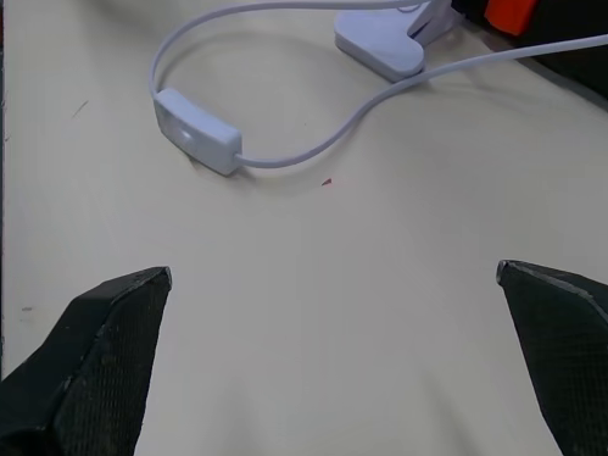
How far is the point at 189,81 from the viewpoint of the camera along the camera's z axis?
0.997 ft

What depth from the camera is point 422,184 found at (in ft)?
0.89

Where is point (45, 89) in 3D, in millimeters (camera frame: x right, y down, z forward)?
(-159, -85, 289)

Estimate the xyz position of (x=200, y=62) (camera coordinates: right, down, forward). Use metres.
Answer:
(-0.068, -0.109, 0.316)

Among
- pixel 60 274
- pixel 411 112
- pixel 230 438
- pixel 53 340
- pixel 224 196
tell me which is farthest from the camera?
pixel 411 112

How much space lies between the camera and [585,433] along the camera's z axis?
74 mm

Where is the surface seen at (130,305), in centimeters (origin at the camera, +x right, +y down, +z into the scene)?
(-2.9, 1.3, 7.9)

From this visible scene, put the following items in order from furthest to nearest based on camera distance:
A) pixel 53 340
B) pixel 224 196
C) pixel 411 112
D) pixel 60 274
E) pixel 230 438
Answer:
1. pixel 411 112
2. pixel 224 196
3. pixel 60 274
4. pixel 230 438
5. pixel 53 340

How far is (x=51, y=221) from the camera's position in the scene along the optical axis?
235 millimetres

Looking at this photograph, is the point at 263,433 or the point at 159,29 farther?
the point at 159,29

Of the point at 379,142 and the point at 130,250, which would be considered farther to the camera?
the point at 379,142

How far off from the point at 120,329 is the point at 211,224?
17.1 cm

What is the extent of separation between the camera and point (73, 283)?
217mm

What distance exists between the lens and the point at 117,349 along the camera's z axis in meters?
0.07

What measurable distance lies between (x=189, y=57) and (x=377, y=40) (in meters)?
0.12

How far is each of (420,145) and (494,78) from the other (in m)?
0.09

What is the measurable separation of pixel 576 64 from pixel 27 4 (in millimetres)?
385

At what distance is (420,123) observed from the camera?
301 mm

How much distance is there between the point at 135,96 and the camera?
29.1cm

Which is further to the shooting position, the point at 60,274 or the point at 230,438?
the point at 60,274

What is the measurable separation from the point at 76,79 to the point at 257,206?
0.15 meters

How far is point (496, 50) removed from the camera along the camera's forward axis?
35.1 centimetres

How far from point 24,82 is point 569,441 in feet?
1.08
